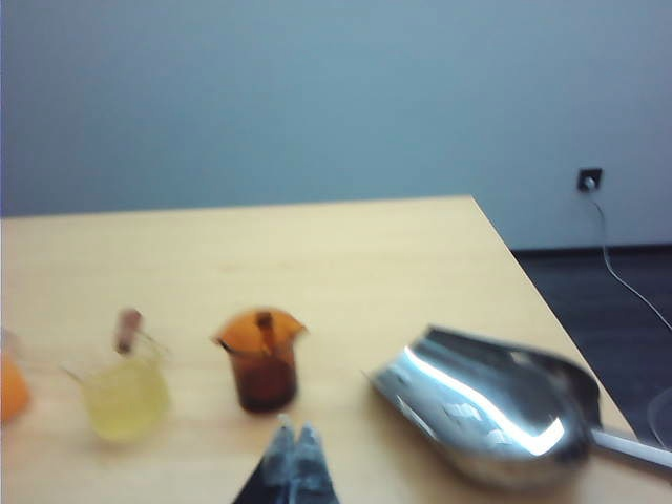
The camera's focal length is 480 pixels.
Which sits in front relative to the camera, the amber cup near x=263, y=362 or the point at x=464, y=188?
amber cup near x=263, y=362

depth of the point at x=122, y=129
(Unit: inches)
72.0

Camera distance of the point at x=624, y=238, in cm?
209.0

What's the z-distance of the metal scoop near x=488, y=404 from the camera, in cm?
34.8

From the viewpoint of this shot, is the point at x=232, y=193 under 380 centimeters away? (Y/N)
Y

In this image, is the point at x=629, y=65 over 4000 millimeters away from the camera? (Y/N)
N

